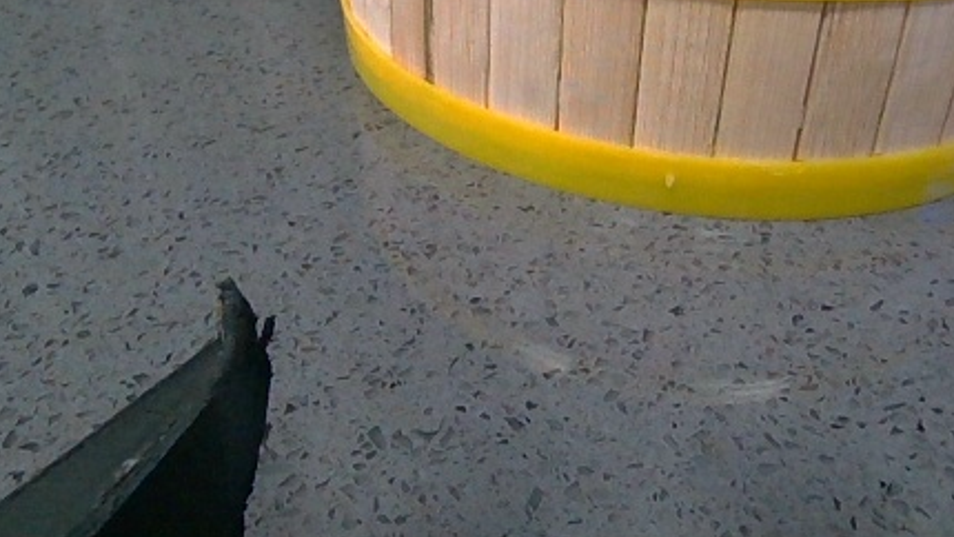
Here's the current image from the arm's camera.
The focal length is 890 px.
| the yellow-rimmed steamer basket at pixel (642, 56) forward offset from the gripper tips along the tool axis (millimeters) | 92 |
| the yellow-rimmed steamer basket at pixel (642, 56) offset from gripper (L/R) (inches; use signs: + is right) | 0.4 |
